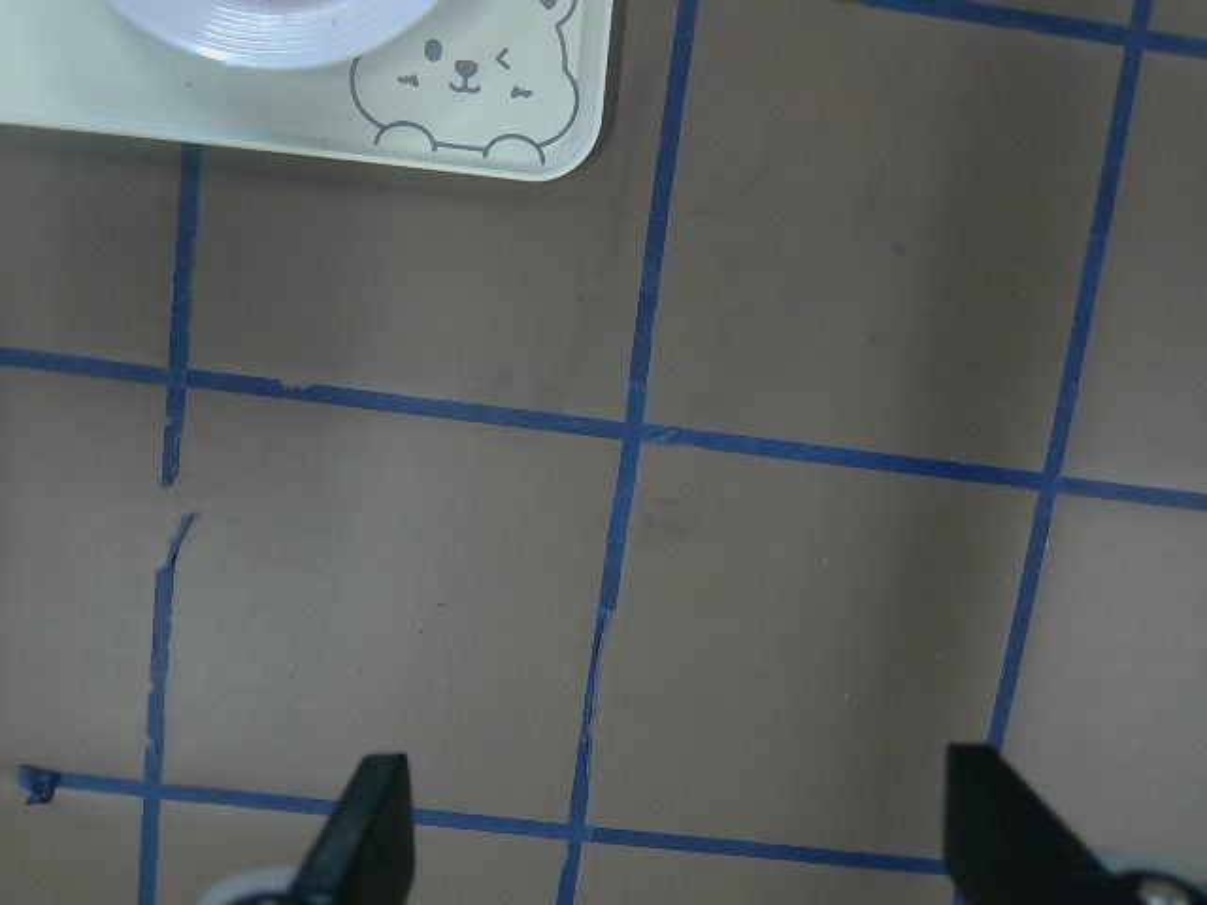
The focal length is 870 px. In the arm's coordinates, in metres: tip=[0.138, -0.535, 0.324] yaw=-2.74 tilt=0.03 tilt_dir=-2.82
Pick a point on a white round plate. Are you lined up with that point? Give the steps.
White round plate: at (240, 32)
Going straight down, the gripper lands at: (614, 501)
Gap right in the image ≈ -0.184 m
Gap up in the image ≈ 0.245 m
Image right, in the arm's axes = (cos(yaw), sin(yaw)) = (cos(-2.74), sin(-2.74)) = (-0.920, -0.391)
Image up, in the arm's axes = (-sin(yaw), cos(yaw)) = (0.391, -0.920)
Move = gap right * image right + gap up * image up = -0.184 * (-0.920, -0.391) + 0.245 * (0.391, -0.920) = (0.265, -0.153) m
Goal = tip + move = (0.138, -0.535) + (0.265, -0.153) = (0.403, -0.688) m
Length of the move = sqrt(0.265^2 + (-0.153)^2) = 0.306 m
Lined up (within 0.02 m)? 0.306 >= 0.02, so no
